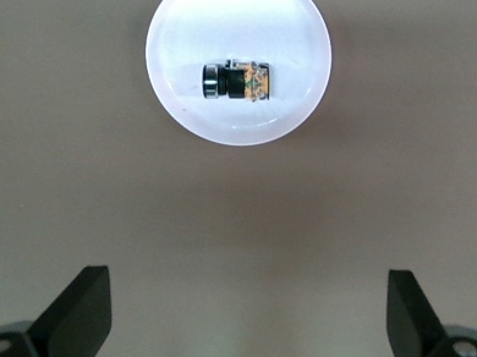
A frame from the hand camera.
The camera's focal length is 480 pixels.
(1) How far to the side of the end effector does the switch at 236,82 lie? No need to be exact.
Solution: That's 3 cm to the left.
(2) you need to point at the switch at 236,82 - up or down in your camera picture?
Solution: Looks like up.
(3) how far is the plate at 239,10 off the gripper centerline, left or right? No need to be exact.
Solution: Looks like 3 cm to the left.
(4) which way in the cam pic up or down so the jaws face the plate at 239,10
Solution: I'd say up.
(5) With 53 cm more along my pointing direction, would I still be short of the plate at 239,10? (Y/N)
Solution: N
